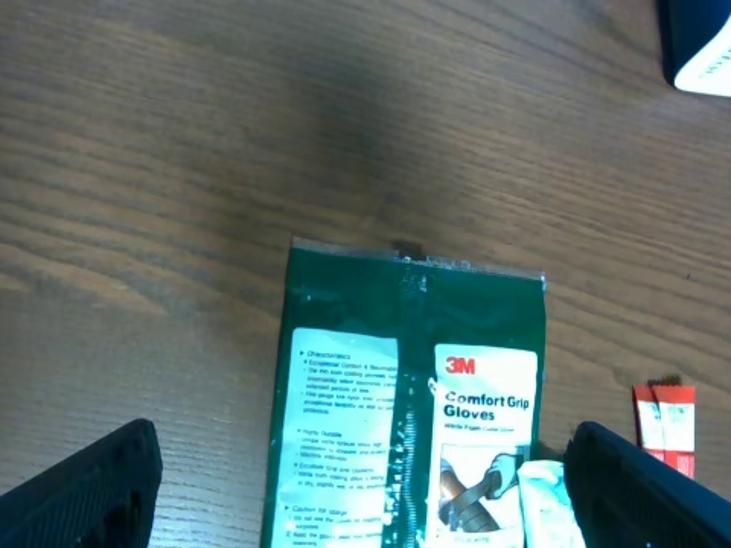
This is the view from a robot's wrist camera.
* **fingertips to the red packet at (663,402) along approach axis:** 14.3cm
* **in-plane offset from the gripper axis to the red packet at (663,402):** Right by 16.9cm and down by 11.2cm
